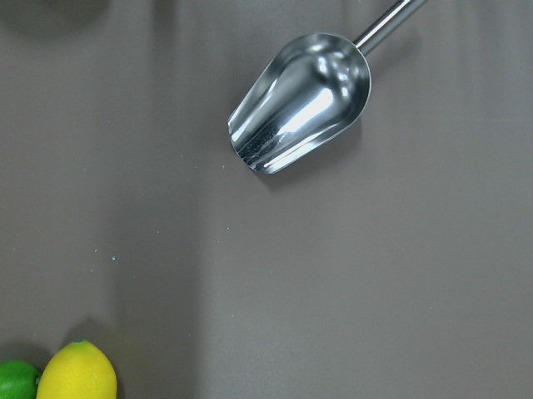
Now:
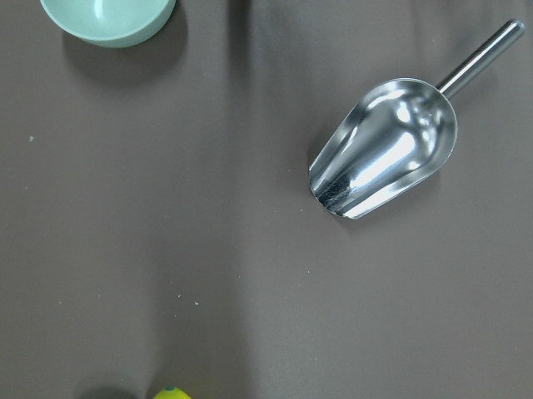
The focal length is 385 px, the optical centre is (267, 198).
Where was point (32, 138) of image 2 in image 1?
out of view
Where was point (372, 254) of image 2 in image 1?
[292, 210]
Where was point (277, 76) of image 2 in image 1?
[203, 30]
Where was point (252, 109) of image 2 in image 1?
[176, 63]
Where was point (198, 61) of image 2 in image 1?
[123, 14]
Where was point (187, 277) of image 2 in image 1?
[105, 231]
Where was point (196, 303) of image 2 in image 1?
[113, 258]
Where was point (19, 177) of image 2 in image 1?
out of view
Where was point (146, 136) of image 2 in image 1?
[67, 88]
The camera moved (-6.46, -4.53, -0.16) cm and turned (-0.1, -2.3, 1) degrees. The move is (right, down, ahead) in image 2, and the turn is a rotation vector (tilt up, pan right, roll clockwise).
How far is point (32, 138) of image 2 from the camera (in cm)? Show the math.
In image 1: out of view, so can't triangulate
Estimated depth ≈ 40.7 cm
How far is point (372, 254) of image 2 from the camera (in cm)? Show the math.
In image 1: (292, 210)
Lens distortion: small
Without the rotation = (292, 210) rotated by (0.1, 2.3, -1) degrees = (308, 209)
Disparity in x = 308 - 372 = -64 px
Pixels from centre = 308 - 267 = 41 px
Depth = (focal length * move right - pixels from centre * move ahead) / disparity = (385 * (-6.46) - 41 * (-0.16)) / (-64) = (-2487.1 - (-6.56)) / (-64) = -2480.54 / (-64) = 38.8 cm
